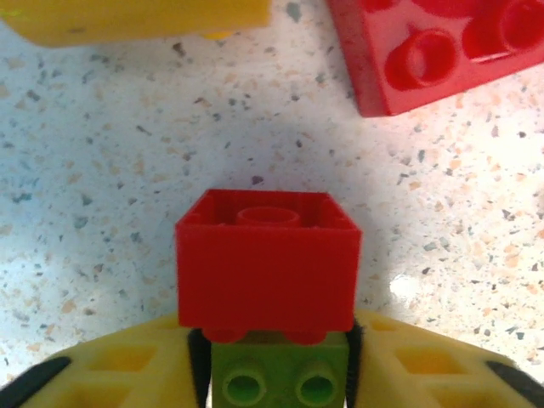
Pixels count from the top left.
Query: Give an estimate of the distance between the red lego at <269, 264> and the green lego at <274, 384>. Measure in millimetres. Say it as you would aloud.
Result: Thirty-three millimetres.
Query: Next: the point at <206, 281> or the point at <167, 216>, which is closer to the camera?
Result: The point at <206, 281>.
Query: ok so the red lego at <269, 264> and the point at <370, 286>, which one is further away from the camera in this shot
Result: The point at <370, 286>.
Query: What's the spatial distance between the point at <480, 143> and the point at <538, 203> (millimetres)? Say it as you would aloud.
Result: Twenty-four millimetres.
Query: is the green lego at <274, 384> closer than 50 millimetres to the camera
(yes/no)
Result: No.
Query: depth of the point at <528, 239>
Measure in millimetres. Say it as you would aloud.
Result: Eighty-nine millimetres.
